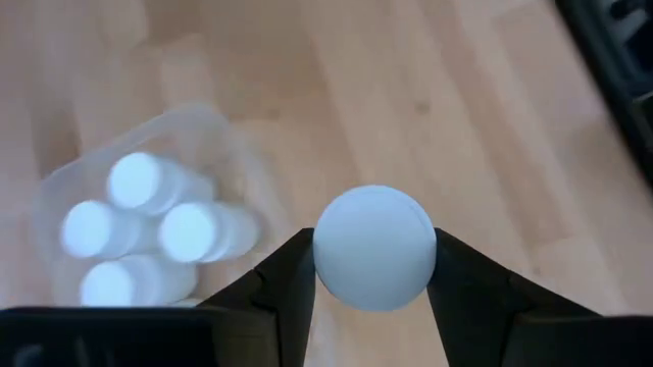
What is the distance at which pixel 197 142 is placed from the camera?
0.942ft

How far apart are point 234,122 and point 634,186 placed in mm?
312

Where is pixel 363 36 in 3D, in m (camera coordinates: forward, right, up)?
(0.280, 0.029, 0.128)

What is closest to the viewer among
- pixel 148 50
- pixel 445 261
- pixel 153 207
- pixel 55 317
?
pixel 55 317

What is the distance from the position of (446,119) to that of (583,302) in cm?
16.3

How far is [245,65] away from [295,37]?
0.166 ft

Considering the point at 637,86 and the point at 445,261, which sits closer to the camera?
the point at 445,261

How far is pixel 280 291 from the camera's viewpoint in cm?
6.5

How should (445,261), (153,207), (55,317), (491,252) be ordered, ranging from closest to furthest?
1. (55,317)
2. (445,261)
3. (153,207)
4. (491,252)

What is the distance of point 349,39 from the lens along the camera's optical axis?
281 millimetres

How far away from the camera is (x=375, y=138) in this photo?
267mm

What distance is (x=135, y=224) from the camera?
0.226m

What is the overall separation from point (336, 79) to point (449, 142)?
106mm

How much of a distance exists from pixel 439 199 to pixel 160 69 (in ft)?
0.892

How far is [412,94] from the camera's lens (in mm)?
268

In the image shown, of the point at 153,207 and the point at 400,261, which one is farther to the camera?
the point at 153,207

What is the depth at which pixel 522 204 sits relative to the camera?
0.245 metres

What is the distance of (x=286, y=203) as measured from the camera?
0.884 ft

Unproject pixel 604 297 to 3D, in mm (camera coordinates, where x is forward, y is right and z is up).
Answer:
(229, 193, -78)

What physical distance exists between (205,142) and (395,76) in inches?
6.72

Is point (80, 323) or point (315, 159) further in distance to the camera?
point (315, 159)

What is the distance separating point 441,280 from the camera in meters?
0.084

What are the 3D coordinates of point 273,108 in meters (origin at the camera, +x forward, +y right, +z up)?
(0.282, -0.047, 0.067)
